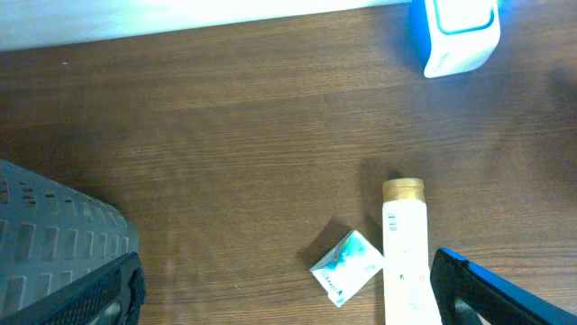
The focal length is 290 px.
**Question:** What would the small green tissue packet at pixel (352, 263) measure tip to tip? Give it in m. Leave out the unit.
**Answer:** 0.073

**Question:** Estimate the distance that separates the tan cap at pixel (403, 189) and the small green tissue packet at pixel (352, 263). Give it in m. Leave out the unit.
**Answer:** 0.107

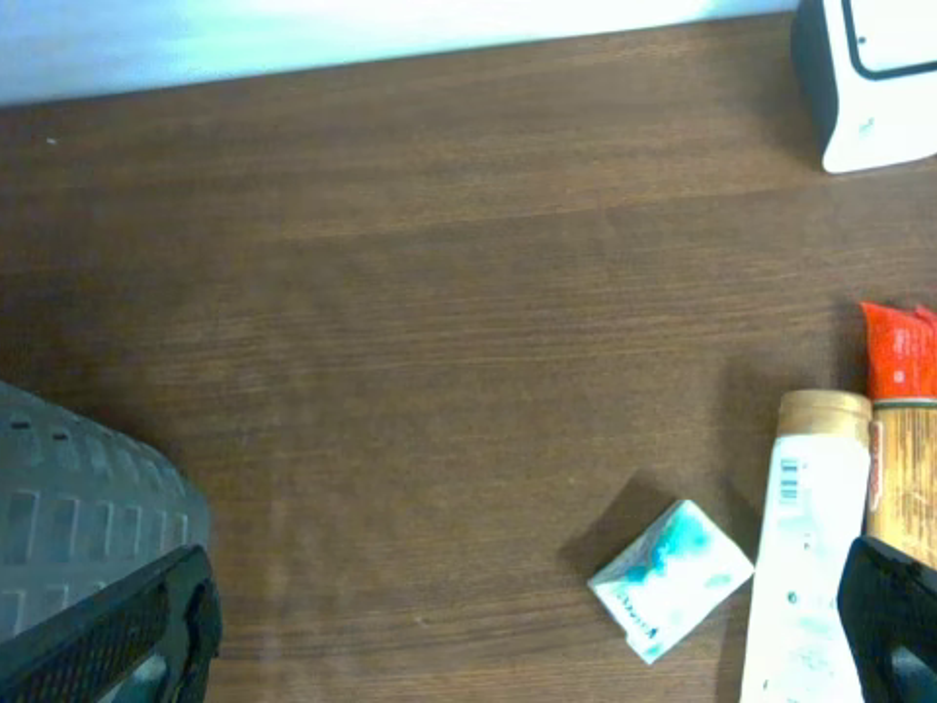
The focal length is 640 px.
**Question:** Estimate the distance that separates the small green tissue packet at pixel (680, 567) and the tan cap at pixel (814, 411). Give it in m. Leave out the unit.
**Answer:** 0.113

